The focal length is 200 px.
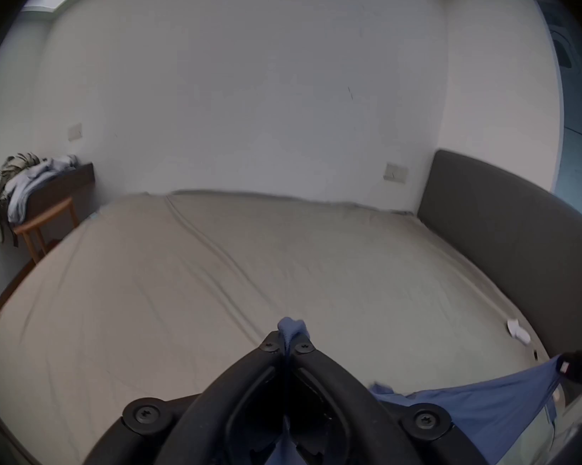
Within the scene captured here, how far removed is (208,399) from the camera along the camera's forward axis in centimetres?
4.6

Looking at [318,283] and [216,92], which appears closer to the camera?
[318,283]

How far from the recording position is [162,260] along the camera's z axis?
541mm

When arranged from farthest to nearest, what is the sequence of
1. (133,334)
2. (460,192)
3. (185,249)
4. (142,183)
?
(142,183) > (460,192) > (185,249) > (133,334)

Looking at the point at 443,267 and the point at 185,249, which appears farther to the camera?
the point at 443,267

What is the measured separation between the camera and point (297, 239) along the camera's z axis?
75.7 cm

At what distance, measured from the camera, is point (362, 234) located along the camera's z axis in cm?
87.0

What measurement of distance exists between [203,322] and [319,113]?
1065mm

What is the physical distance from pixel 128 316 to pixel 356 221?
3.284ft

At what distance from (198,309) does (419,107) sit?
148.6 cm

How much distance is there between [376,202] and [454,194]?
50.5cm

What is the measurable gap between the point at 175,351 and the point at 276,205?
2.758ft

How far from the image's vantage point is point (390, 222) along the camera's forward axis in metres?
1.065

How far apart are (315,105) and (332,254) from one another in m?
0.790

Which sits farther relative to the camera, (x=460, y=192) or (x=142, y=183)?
(x=142, y=183)

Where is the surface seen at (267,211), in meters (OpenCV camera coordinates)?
(-0.111, -0.100, 0.953)

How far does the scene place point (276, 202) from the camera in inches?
42.88

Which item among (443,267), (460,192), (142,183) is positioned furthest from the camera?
(142,183)

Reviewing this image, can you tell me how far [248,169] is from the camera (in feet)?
3.511

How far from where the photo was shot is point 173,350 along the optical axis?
1.026ft

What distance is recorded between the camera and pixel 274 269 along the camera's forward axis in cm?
58.6

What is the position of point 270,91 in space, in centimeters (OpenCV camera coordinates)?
(-10.3, -72.7, 87.9)

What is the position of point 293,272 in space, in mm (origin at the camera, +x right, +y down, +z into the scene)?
(6, 117, 583)
